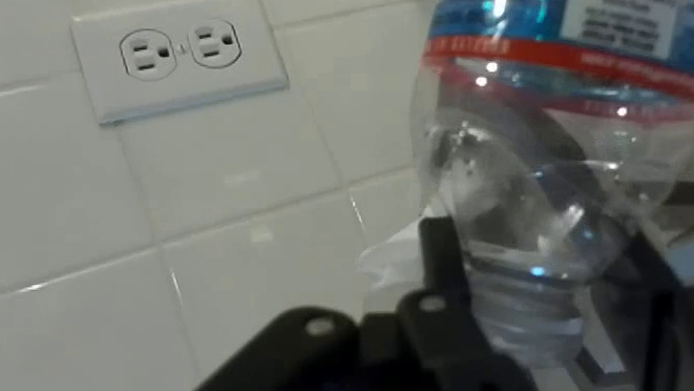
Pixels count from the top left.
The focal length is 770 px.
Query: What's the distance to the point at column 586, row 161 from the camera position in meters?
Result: 0.140 metres
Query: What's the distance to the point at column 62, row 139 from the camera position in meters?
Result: 0.419 metres
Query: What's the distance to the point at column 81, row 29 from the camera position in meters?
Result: 0.442 metres
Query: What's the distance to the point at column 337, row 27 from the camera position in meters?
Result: 0.482 metres
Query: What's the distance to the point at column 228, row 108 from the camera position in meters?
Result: 0.445 metres
